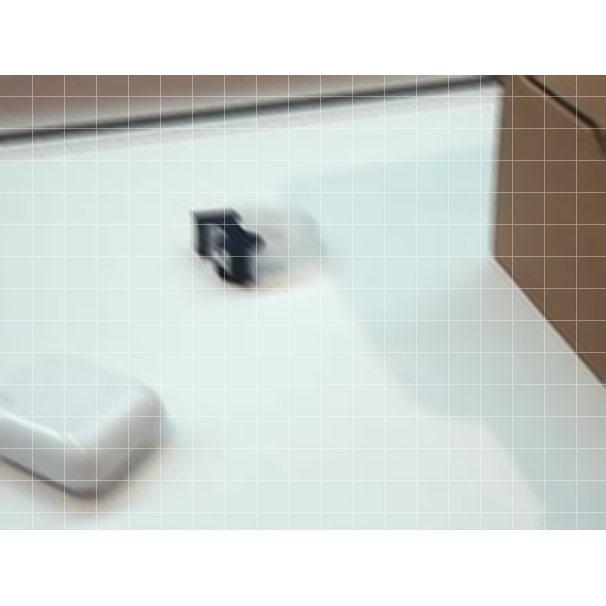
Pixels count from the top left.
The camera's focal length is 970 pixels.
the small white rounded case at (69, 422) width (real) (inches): 2.1
